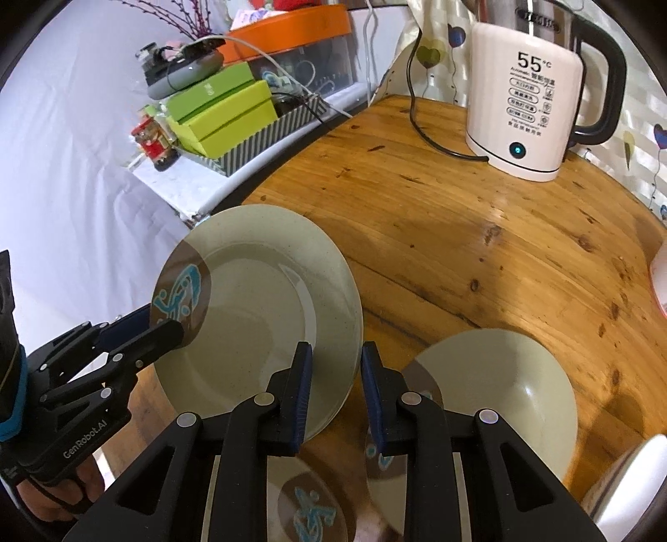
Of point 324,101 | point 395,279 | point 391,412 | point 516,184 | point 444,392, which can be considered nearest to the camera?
point 391,412

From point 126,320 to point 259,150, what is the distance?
32.4 centimetres

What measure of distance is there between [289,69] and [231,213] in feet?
1.359

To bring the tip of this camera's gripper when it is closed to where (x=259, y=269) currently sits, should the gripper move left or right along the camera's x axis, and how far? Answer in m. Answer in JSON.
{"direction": "left", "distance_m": 0.045}

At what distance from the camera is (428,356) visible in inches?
5.75

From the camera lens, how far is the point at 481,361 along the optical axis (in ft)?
0.455

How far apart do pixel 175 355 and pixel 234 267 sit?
74 millimetres

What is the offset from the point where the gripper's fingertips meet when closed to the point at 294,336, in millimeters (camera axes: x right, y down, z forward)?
(-22, -8, 5)

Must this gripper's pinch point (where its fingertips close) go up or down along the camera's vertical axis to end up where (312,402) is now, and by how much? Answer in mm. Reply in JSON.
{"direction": "down", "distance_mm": 22}

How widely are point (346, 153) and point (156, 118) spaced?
50.1cm

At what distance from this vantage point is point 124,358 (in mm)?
99

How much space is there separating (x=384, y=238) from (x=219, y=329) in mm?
153

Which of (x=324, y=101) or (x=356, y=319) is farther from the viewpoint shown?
(x=324, y=101)

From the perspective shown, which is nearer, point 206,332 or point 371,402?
point 371,402

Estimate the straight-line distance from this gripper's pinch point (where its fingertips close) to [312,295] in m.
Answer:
0.032

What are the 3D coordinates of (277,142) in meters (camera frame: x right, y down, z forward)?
(-0.091, -0.231, 0.370)

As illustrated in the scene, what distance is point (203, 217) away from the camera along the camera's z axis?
1.115ft

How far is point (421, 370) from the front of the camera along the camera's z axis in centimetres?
14.4

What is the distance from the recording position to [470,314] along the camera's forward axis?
0.557ft

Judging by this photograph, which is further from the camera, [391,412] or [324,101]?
[324,101]

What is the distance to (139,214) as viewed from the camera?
77.9 centimetres

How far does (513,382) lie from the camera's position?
0.127 meters

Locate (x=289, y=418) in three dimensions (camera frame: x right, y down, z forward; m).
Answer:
(-0.014, 0.042, 0.071)

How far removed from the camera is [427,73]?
0.355 metres

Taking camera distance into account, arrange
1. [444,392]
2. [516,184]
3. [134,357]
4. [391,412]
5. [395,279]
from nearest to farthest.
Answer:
[391,412], [134,357], [444,392], [395,279], [516,184]

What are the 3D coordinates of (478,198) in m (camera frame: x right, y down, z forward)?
(0.149, -0.087, 0.222)

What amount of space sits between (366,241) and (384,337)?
8.8 cm
